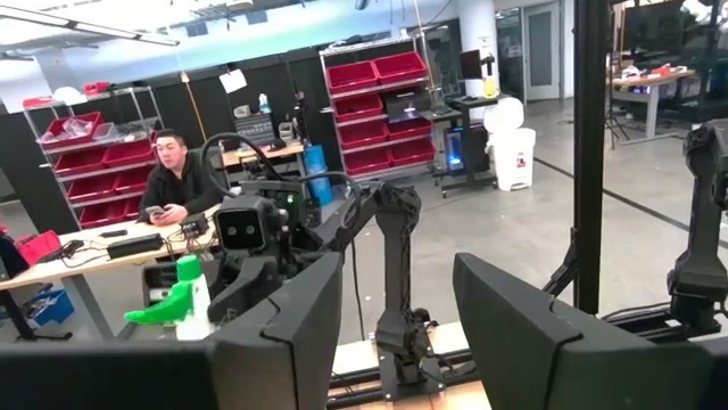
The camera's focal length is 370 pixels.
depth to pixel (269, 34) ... 4.8 m
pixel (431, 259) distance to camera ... 3.0 m
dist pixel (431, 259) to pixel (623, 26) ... 4.9 m
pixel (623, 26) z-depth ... 5.2 m
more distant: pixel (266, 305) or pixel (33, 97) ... pixel (33, 97)
